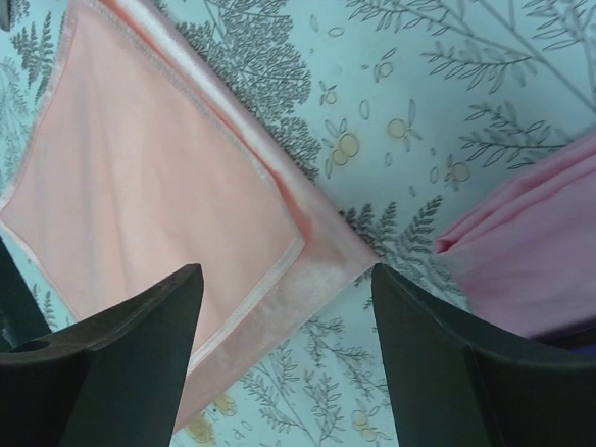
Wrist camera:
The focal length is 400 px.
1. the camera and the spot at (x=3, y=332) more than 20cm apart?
Yes
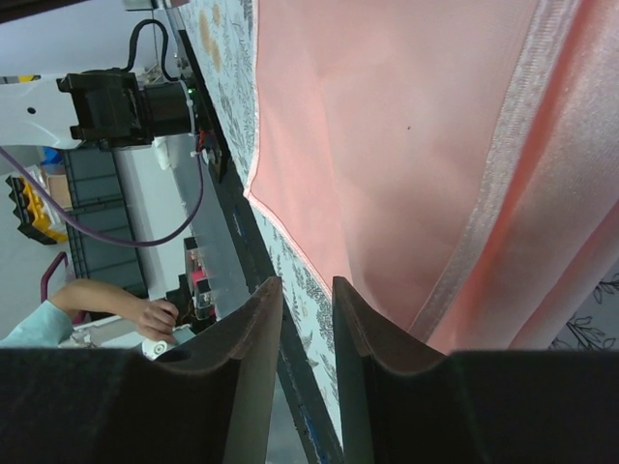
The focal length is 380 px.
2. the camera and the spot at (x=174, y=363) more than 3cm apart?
Yes
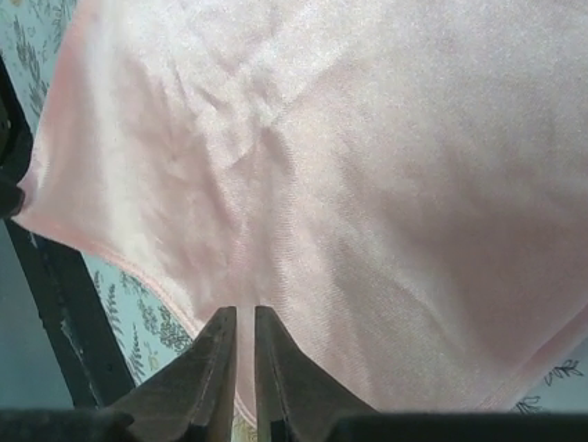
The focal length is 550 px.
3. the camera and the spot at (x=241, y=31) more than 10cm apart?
Yes
